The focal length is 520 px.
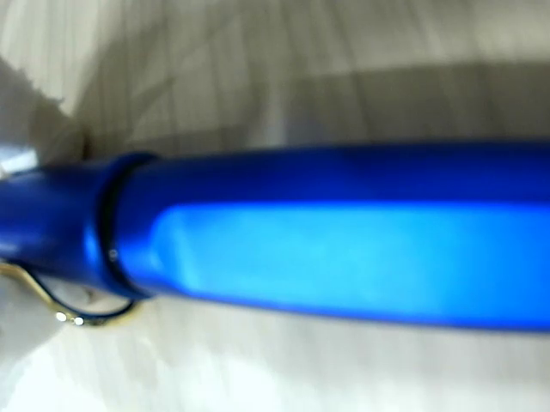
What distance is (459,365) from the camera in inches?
3.39

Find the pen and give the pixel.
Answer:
[326, 232]

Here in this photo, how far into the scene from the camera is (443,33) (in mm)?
89
